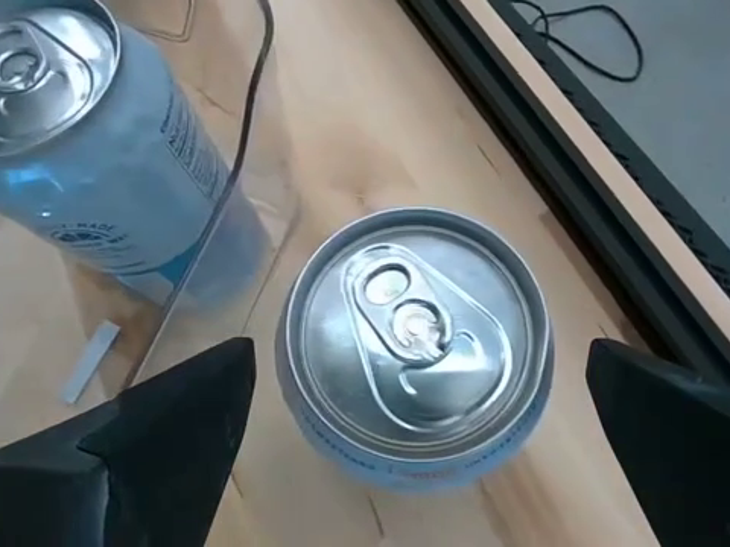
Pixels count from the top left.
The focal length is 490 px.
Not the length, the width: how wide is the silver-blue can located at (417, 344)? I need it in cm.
Just about 5.6cm.
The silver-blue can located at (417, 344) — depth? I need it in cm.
Roughly 9.8cm from the viewpoint.
